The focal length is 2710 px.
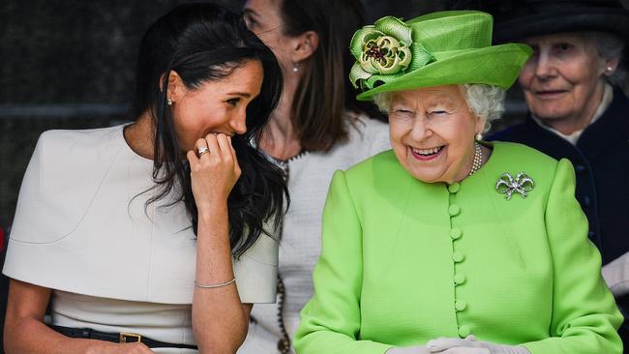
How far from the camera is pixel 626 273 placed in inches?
380

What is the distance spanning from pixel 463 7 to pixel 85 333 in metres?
2.38

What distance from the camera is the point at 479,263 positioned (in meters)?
8.11

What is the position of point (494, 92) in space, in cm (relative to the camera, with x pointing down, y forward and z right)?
(-26, 834, 55)

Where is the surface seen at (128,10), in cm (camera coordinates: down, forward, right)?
(-75, 1219, -84)

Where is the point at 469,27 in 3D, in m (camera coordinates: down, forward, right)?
(-0.45, 8.12, 0.47)

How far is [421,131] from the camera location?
8031 mm

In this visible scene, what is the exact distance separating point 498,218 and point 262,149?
8.73 feet

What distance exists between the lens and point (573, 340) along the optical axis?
794 cm

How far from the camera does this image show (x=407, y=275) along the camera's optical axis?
26.7 ft

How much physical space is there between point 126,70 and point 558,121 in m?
2.62

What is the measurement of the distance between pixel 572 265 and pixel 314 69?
2801 mm

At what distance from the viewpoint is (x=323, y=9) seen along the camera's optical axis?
35.3ft

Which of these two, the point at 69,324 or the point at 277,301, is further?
the point at 277,301

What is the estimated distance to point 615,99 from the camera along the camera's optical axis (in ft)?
34.0

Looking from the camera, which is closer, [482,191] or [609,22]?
[482,191]

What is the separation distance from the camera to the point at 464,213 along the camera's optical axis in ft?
27.1

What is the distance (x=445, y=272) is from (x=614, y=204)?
1.99 m

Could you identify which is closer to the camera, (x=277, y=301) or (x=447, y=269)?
(x=447, y=269)

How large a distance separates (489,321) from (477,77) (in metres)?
0.73

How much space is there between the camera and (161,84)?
28.0 feet
